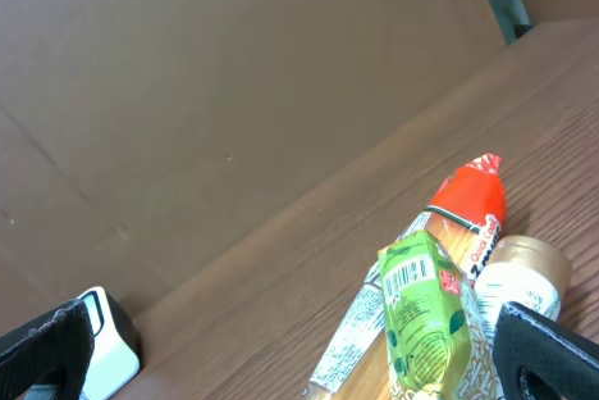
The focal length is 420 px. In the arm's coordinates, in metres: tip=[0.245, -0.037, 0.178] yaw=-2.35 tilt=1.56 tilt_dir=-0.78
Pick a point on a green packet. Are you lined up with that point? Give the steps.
Green packet: pixel (440, 364)
Spot straight below the gripper: below the picture
Gap right in the picture ~ 0.008 m
Gap up in the picture ~ 0.064 m
Picture right, in the arm's axes = (cos(yaw), sin(yaw)) = (cos(-2.35), sin(-2.35)) = (-0.703, -0.711)
Picture up, in the arm's axes = (-sin(yaw), cos(yaw)) = (0.711, -0.703)
Move = gap right * picture right + gap up * picture up = 0.008 * (-0.703, -0.711) + 0.064 * (0.711, -0.703) = (0.040, -0.051) m
Goal = tip + move = (0.245, -0.037) + (0.040, -0.051) = (0.285, -0.088) m
Distance to move = sqrt(0.040**2 + (-0.051)**2) = 0.065 m
Lined up (within 0.02 m)? 0.065 >= 0.02, so no
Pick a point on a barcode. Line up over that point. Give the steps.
Barcode: pixel (412, 271)
Spot straight below the gripper: below the picture
Gap right in the picture ~ 0.013 m
Gap up in the picture ~ 0.120 m
Picture right, in the arm's axes = (cos(yaw), sin(yaw)) = (cos(-2.35), sin(-2.35)) = (-0.703, -0.711)
Picture up, in the arm's axes = (-sin(yaw), cos(yaw)) = (0.711, -0.703)
Move = gap right * picture right + gap up * picture up = 0.013 * (-0.703, -0.711) + 0.120 * (0.711, -0.703) = (0.076, -0.094) m
Goal = tip + move = (0.245, -0.037) + (0.076, -0.094) = (0.321, -0.131) m
Distance to move = sqrt(0.076**2 + (-0.094)**2) = 0.121 m
Lined up to begin with (within 0.02 m)? 0.121 >= 0.02, so no
